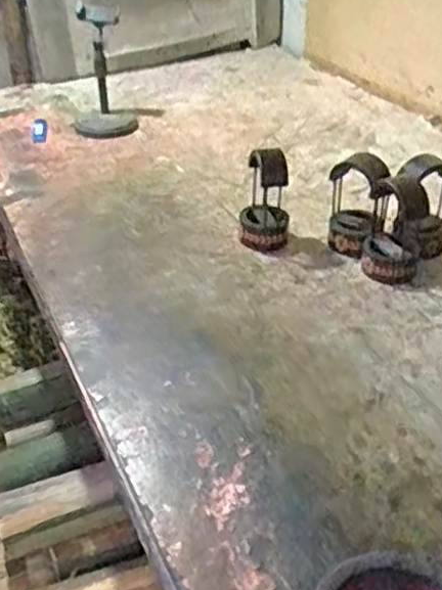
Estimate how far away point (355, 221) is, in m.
0.84
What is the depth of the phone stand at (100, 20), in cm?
122.9
